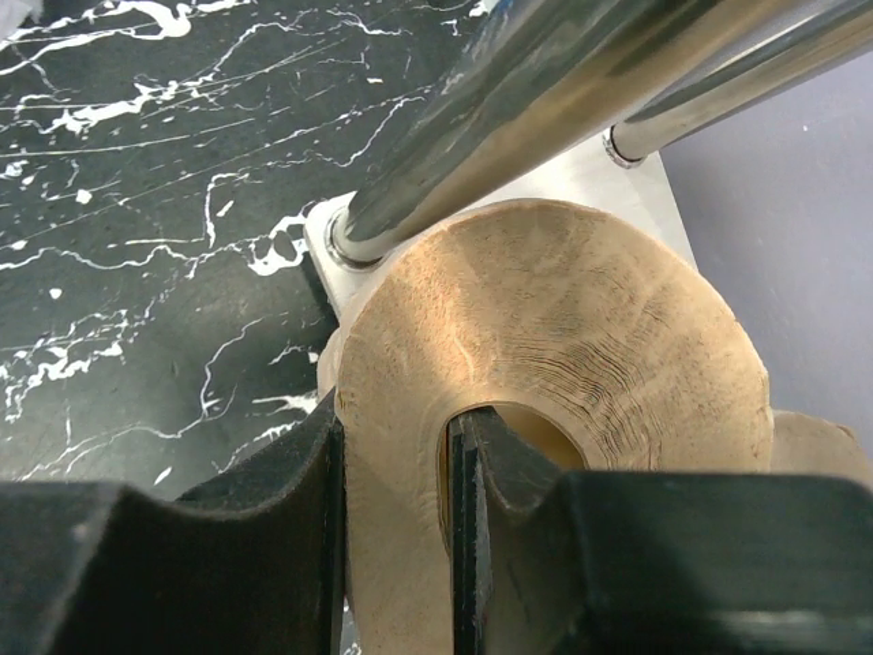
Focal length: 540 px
<question>Quick one: lateral offset from the jaws to the gripped tan roll near (x=540, y=306)?
A) left by 1.4 inches B) right by 1.4 inches</question>
<answer>B</answer>
<question>Determine the axial distance between the fingertips and the gripped tan roll near (x=540, y=306). I need it in inches.</question>
<answer>0.3 inches</answer>
